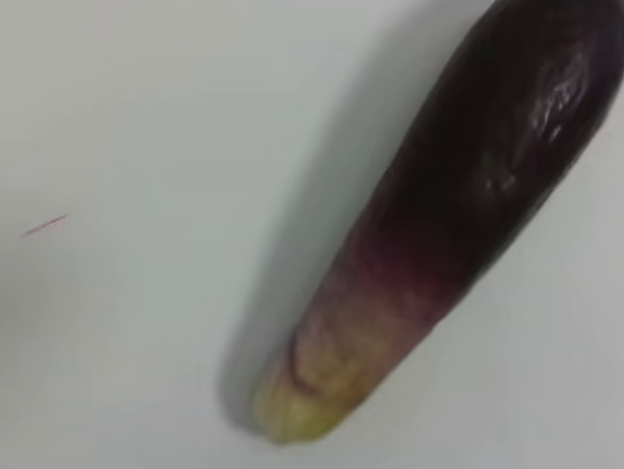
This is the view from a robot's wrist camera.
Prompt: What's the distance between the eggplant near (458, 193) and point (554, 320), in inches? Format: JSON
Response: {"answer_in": 2.7}

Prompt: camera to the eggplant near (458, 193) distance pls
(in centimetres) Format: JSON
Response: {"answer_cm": 25.0}

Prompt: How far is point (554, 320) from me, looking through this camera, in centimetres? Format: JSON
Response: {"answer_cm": 29.4}

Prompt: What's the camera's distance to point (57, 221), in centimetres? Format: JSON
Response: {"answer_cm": 28.3}

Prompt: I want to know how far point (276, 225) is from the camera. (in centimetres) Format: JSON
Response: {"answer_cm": 28.7}

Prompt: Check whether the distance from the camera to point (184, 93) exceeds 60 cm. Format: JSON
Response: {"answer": false}

